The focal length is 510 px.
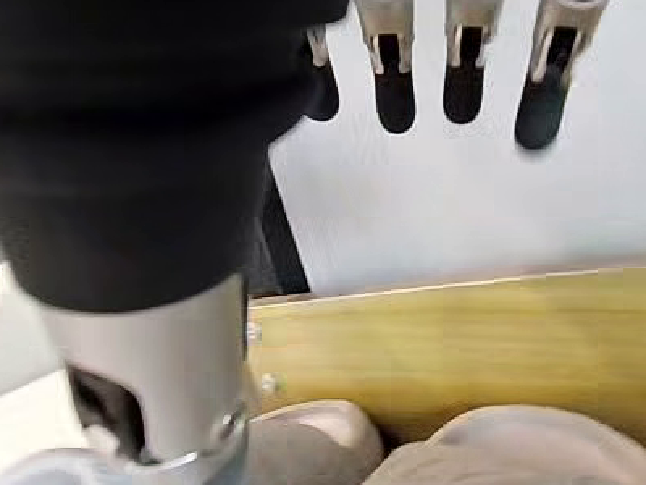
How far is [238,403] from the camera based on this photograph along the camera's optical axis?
0.090 meters

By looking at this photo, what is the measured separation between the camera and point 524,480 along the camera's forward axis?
0.109m

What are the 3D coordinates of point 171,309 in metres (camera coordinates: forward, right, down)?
(0.066, -0.019, 0.008)

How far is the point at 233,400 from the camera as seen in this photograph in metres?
0.086

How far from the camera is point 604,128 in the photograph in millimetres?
151

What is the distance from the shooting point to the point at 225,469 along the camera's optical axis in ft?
0.308

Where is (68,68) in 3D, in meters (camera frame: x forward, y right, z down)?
(0.045, -0.022, -0.015)

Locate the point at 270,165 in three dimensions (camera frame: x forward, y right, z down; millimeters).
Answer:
(229, -23, -35)

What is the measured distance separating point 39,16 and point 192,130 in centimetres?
1.5

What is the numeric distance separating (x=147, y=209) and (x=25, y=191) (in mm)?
11

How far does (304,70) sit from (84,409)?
5.5cm

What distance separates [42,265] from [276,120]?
3.0cm

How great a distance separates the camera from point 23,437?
15.6 centimetres

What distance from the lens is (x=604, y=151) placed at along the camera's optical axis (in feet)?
0.500

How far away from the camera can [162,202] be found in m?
0.054

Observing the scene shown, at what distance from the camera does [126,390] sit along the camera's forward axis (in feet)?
0.235

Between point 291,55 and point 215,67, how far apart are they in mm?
11
